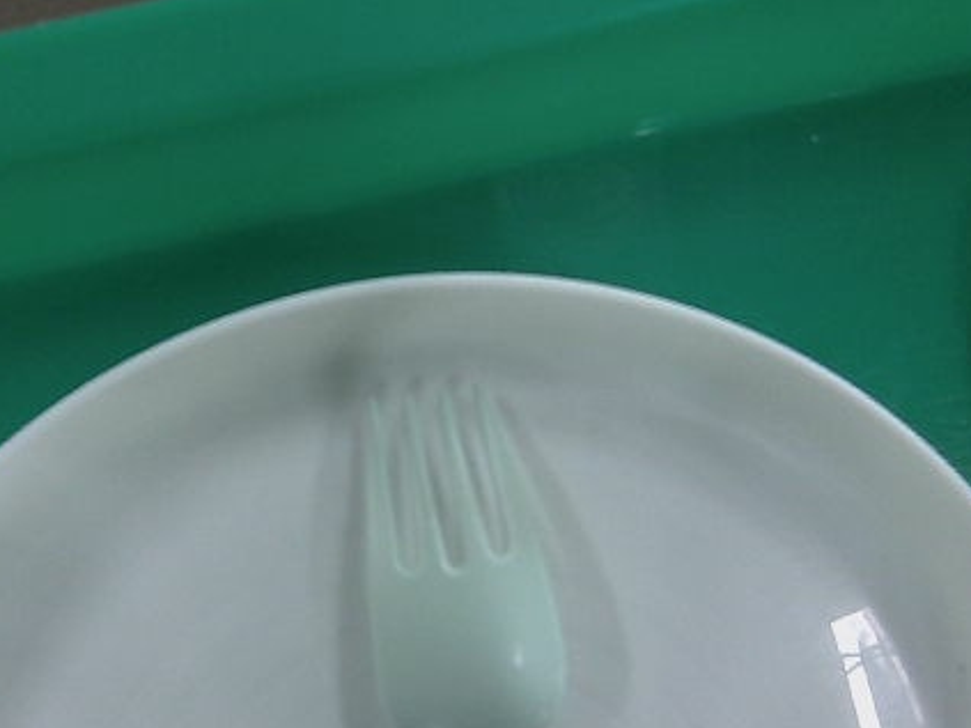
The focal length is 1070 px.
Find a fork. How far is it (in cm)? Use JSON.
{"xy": [464, 614], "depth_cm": 14.6}
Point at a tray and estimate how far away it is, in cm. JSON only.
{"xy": [811, 104], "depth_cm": 16.0}
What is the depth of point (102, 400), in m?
0.134
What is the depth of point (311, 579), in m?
0.148
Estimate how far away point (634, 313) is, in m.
0.138
